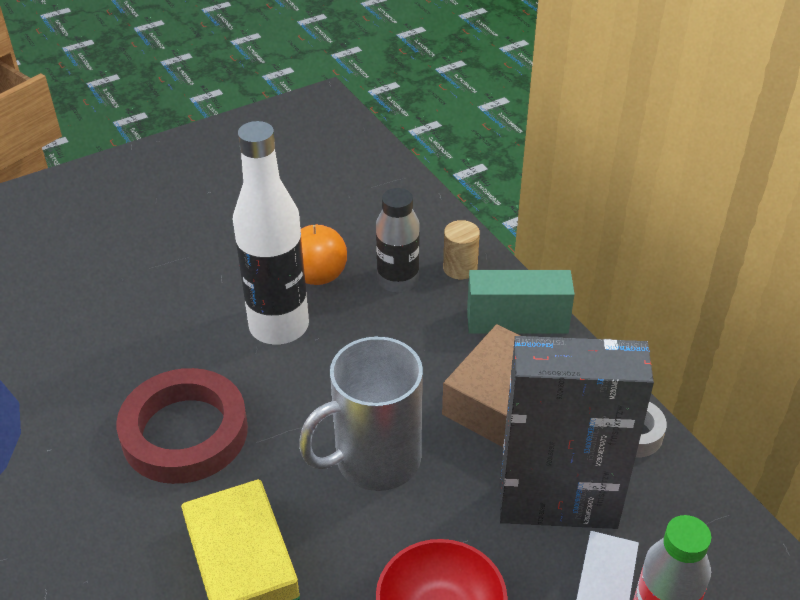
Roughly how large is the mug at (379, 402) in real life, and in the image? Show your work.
Physical size ≈ 13.0 cm
Opposite edges: (347, 478), (404, 344)
Apparent size = √((404 − 347)² + (478 − 344)²) = 146 px
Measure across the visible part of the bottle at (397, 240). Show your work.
Physical size ≈ 4.2 cm
Opposite edges: (376, 240), (418, 240)
Apparent size = 418 − 376 = 42 px
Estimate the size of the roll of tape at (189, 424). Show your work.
Physical size ≈ 11.1 cm
Opposite edges: (118, 436), (245, 415)
Apparent size = √((245 − 118)² + (436 − 415)²) = 129 px
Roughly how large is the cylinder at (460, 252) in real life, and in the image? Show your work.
Physical size ≈ 6.0 cm
Opposite edges: (460, 278), (462, 220)
Apparent size = √((462 − 460)² + (278 − 220)²) = 58 px
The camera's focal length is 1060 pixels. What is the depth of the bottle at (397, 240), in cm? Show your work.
Depth = focal length × physical size ÷ apparent size = 1060 × 4.2 ÷ 42 = 106.0 cm
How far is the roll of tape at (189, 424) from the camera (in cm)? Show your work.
Depth = focal length × physical size ÷ apparent size = 1060 × 11.1 ÷ 129 = 91.2 cm
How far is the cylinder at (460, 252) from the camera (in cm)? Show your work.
Depth = focal length × physical size ÷ apparent size = 1060 × 6.0 ÷ 58 = 109.7 cm
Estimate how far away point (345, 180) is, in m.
1.225
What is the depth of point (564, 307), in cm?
102.2
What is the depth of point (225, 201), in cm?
119.8
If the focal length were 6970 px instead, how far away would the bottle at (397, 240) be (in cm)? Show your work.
Depth = focal length × physical size ÷ apparent size = 6970 × 4.2 ÷ 42 = 697.0 cm
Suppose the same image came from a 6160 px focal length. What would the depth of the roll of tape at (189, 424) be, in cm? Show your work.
Depth = focal length × physical size ÷ apparent size = 6160 × 11.1 ÷ 129 = 530.0 cm
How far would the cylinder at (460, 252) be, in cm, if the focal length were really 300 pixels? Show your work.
Depth = focal length × physical size ÷ apparent size = 300 × 6.0 ÷ 58 = 31.0 cm
